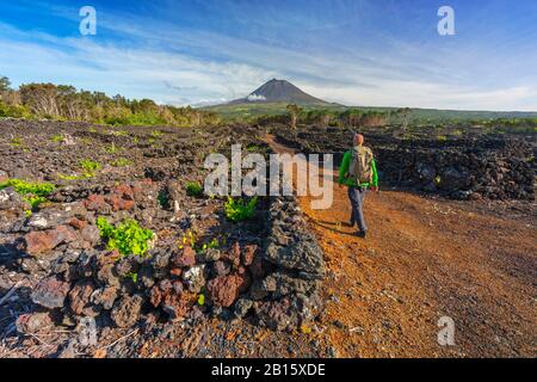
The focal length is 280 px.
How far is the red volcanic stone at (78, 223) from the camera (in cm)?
520.7
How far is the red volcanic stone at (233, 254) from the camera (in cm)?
361.8
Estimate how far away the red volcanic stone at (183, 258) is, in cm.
352.0
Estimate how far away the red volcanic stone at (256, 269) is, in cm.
356.2
